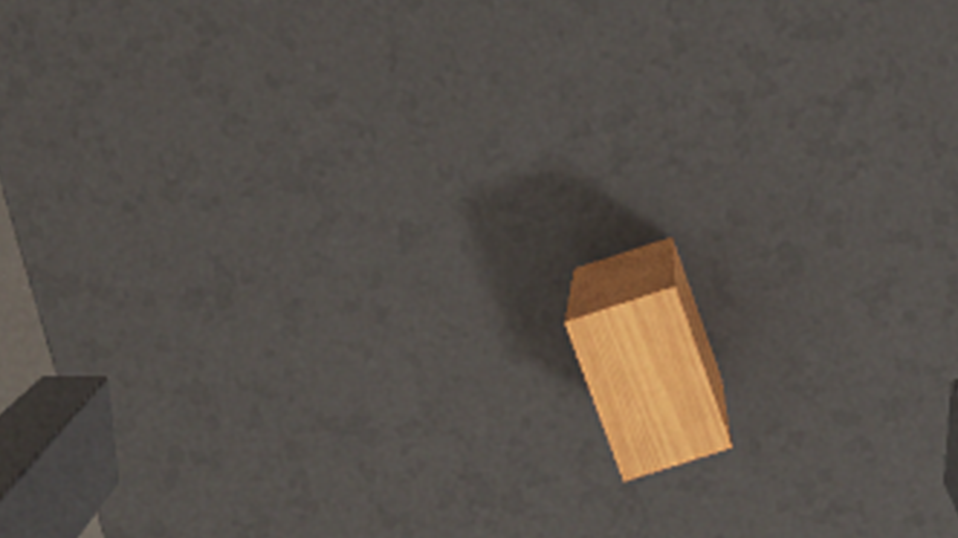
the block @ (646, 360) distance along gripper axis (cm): 25
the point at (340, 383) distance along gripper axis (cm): 30
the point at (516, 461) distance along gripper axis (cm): 30
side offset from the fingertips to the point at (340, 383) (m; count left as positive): 0.10
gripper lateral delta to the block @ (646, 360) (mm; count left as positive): -15
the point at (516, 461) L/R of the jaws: left
